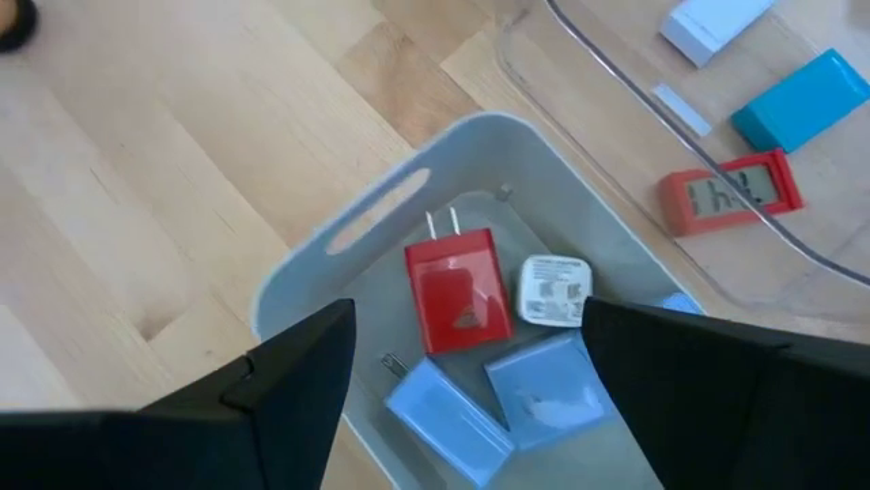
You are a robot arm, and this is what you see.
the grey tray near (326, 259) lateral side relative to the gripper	Left.
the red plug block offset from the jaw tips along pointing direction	99 mm.
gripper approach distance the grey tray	83 mm.
